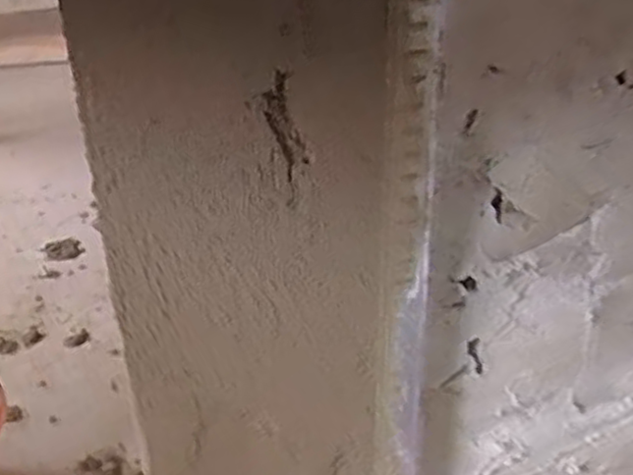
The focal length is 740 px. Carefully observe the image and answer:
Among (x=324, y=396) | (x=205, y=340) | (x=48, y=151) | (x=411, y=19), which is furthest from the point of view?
(x=48, y=151)

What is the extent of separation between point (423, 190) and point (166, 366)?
20.6 cm

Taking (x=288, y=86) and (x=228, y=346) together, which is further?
(x=228, y=346)

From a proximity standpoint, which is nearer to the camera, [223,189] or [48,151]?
[223,189]

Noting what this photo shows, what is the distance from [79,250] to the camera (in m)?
1.359

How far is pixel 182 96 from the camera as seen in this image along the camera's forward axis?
408mm

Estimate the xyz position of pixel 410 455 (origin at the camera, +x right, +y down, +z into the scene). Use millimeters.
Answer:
(73, 174, 609)

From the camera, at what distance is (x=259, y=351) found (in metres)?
0.510

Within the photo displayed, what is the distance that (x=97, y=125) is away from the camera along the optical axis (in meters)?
0.409

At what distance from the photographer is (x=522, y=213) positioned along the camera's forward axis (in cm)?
54.3

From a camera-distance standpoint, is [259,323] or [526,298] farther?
[526,298]

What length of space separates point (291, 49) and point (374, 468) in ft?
1.150

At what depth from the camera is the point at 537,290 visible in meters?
0.587

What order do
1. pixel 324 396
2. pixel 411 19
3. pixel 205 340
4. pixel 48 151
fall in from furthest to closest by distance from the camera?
pixel 48 151 → pixel 324 396 → pixel 205 340 → pixel 411 19

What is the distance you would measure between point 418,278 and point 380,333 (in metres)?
0.048

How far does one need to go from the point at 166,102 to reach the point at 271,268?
0.129 meters

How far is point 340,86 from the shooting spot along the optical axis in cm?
43.0

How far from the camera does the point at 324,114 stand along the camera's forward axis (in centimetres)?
43.6

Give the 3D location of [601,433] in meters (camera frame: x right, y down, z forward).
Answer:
(0.244, 0.171, 0.690)

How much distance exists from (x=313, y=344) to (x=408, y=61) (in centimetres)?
20.2

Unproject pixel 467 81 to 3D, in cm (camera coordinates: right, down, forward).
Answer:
(9.2, -9.7, 48.1)

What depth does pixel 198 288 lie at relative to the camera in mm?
471

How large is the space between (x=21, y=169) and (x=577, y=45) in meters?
1.476
